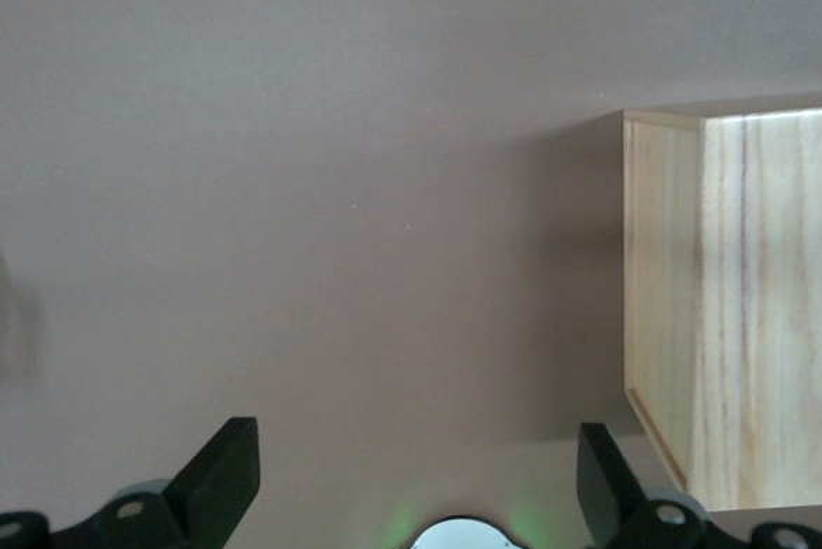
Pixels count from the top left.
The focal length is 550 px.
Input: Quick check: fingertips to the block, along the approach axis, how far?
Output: 24.5 cm or so.
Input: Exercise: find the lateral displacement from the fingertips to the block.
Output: I'd say 24.0 cm to the right.
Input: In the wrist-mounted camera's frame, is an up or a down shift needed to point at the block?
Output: That's a move up.
